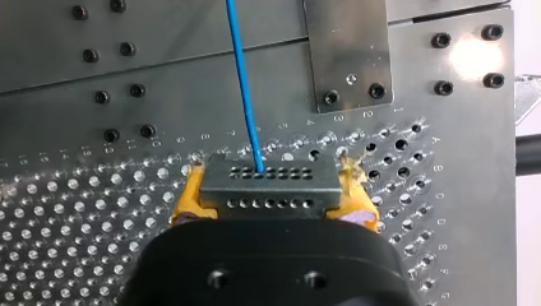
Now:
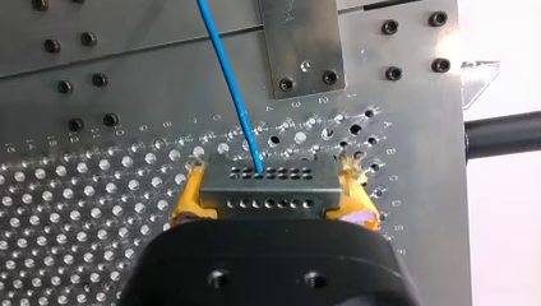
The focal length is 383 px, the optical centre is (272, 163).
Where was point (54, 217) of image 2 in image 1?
[85, 228]
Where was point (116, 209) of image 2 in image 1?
[149, 221]
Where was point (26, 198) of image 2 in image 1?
[58, 208]
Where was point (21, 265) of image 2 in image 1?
[50, 276]
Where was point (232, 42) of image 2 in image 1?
[275, 54]
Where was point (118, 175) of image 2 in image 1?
[152, 186]
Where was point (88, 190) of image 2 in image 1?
[121, 201]
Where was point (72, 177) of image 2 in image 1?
[105, 188]
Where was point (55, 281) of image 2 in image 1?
[84, 292]
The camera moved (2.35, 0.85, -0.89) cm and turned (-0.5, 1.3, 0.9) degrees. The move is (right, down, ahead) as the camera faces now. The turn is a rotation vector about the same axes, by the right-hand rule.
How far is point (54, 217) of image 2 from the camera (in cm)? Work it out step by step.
Same point in image 1: (85, 228)
Lens distortion: small
With the camera's turn undone = (85, 228) rotated by (0.5, -1.3, -0.9) degrees = (75, 228)
Parallax in x = 75 - 54 = 21 px
Pixels from centre = 75 - 272 = -197 px
Depth = (focal length * move right - pixels from centre * move ahead) / parallax = (383 * 2.35 - (-197) * (-0.89)) / 21 = (900.05 - 175.33) / 21 = 724.72 / 21 = 34.5 cm
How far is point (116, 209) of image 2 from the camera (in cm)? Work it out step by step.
Same point in image 1: (149, 221)
Lens distortion: small
With the camera's turn undone = (149, 221) rotated by (0.5, -1.3, -0.9) degrees = (140, 220)
Parallax in x = 140 - 116 = 24 px
Pixels from centre = 140 - 272 = -132 px
Depth = (focal length * move right - pixels from centre * move ahead) / parallax = (383 * 2.35 - (-132) * (-0.89)) / 24 = (900.05 - 117.48) / 24 = 782.57 / 24 = 32.6 cm
